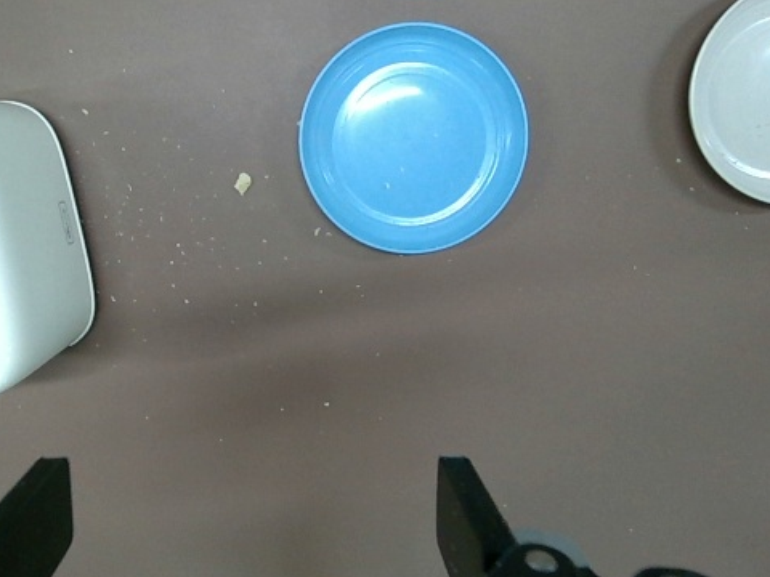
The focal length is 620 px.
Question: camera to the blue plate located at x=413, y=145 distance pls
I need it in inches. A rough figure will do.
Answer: About 22in.

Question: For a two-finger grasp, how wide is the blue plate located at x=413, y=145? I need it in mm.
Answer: 197mm, roughly.

